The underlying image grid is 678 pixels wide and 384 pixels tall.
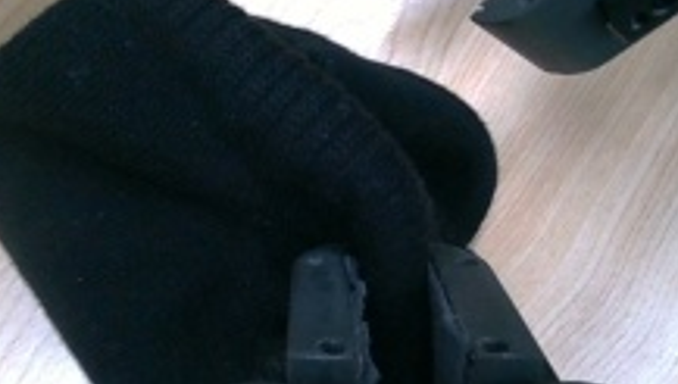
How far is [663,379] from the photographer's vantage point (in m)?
0.151

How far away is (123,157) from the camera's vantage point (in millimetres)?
89

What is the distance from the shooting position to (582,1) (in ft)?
0.374

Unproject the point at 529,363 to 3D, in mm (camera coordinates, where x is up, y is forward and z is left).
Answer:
(-19, 72, -21)

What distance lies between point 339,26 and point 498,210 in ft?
0.191

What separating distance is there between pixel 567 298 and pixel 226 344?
91mm

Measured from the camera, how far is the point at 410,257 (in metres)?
0.094

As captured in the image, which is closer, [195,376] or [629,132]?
[195,376]

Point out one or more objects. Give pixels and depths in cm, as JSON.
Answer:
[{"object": "black knitted sock", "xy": [185, 170], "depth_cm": 9.0}]

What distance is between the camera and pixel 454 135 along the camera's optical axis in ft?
0.402

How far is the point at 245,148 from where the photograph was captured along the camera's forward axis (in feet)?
0.300

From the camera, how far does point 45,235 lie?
0.294 feet

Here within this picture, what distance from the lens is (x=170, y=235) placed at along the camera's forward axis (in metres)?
0.092

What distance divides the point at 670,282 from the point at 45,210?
136mm

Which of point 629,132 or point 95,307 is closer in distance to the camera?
point 95,307

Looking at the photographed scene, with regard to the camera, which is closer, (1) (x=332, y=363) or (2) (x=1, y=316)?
(1) (x=332, y=363)

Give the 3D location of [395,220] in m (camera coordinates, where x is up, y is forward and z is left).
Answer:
(-0.004, 0.094, -0.008)
